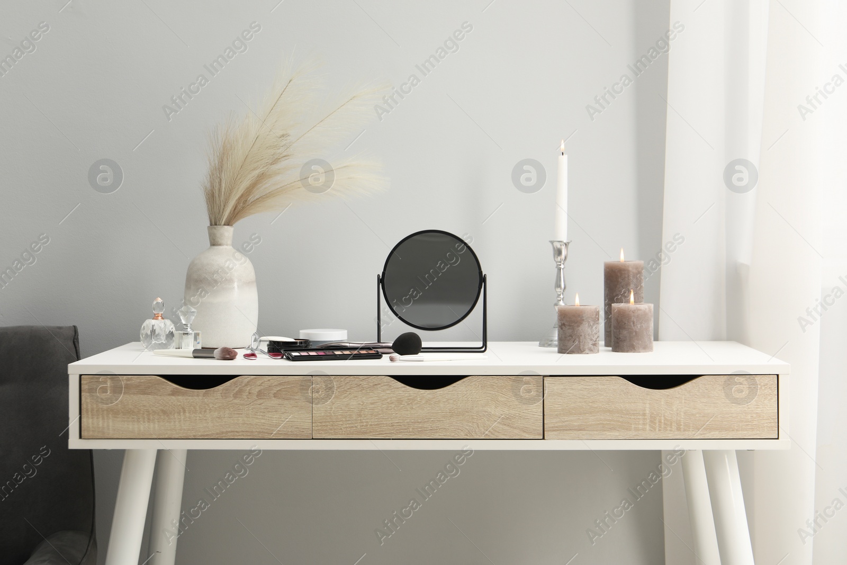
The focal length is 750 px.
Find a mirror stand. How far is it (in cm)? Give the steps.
Position in the image: (445, 348)
Edge pixels: (376, 312), (487, 333)
Apparent size = √((487 - 376)² + (333 - 312)²) = 113 px
Physical size ≈ 18.1 cm
Depth = focal length × physical size / apparent size = 750 × 18.1 / 113 = 120.1 cm
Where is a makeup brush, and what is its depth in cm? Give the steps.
Position in the image: (386, 347)
Edge pixels: (320, 346), (421, 344)
Apparent size = √((421 - 320)² + (346 - 344)²) = 101 px
Physical size ≈ 15.4 cm
Depth = focal length × physical size / apparent size = 750 × 15.4 / 101 = 114.4 cm
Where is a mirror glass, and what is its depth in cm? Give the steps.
Position in the image: (432, 279)
Edge pixels: (392, 310), (472, 250)
Apparent size = √((472 - 392)² + (310 - 250)²) = 100 px
Physical size ≈ 16.8 cm
Depth = focal length × physical size / apparent size = 750 × 16.8 / 100 = 126.0 cm
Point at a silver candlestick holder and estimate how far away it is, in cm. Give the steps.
Position in the image: (559, 292)
Edge pixels: (550, 347), (562, 241)
Apparent size = √((562 - 550)² + (347 - 241)²) = 107 px
Physical size ≈ 18.1 cm
Depth = focal length × physical size / apparent size = 750 × 18.1 / 107 = 126.9 cm
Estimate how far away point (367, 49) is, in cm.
141.4
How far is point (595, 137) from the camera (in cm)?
141.8
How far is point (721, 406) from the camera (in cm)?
107.7
